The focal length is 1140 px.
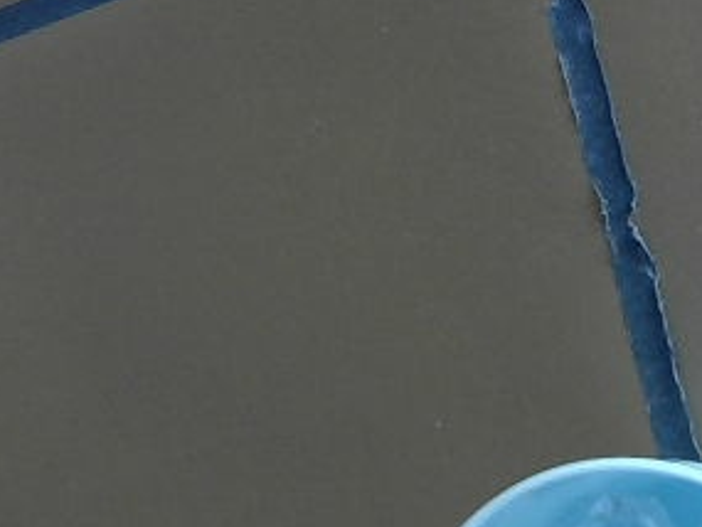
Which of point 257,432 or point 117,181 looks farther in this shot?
point 117,181

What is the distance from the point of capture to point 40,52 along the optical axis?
32.8cm

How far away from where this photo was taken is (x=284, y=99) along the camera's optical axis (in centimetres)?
29.6

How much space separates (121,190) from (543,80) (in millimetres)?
119

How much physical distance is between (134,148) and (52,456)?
0.279 feet

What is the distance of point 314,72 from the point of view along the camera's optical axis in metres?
0.293

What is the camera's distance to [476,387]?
270mm

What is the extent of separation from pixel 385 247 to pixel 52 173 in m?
0.101

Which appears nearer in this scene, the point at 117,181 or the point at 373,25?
the point at 373,25

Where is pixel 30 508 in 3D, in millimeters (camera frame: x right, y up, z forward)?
(-85, -65, 321)

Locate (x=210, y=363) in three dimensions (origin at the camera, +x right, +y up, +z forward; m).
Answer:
(-0.035, -0.025, 0.301)

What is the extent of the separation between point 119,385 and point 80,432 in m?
0.017

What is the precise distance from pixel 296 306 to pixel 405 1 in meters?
0.081

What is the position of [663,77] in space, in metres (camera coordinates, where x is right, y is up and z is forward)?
(0.072, 0.043, 0.255)

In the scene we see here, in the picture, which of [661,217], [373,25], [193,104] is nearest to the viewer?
[661,217]

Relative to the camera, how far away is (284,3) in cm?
29.7

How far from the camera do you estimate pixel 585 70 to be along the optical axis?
263mm

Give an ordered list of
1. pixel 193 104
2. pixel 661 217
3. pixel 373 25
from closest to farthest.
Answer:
pixel 661 217, pixel 373 25, pixel 193 104

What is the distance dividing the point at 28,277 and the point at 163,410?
56mm

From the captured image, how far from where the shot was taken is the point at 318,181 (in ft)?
0.953

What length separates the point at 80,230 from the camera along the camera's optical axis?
0.319 meters

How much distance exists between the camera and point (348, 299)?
0.936ft
